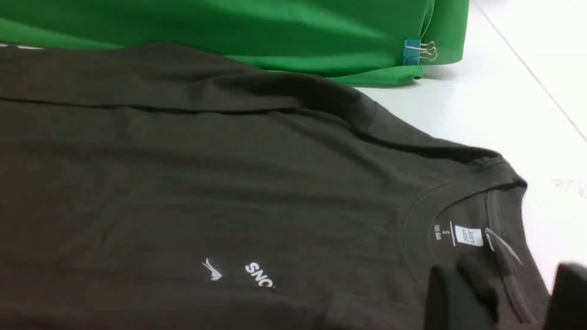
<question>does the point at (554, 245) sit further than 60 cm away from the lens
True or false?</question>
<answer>false</answer>
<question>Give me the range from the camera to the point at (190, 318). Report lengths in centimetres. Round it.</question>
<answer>Roughly 32 cm.</answer>
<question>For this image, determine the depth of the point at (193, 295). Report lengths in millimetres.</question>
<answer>The point at (193, 295) sits about 336 mm away.</answer>
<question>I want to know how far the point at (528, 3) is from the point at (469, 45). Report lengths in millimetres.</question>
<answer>About 315 mm.</answer>
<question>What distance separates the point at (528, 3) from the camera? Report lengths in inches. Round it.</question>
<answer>I'd estimate 40 in.</answer>
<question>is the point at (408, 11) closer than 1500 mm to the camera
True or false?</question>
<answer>true</answer>
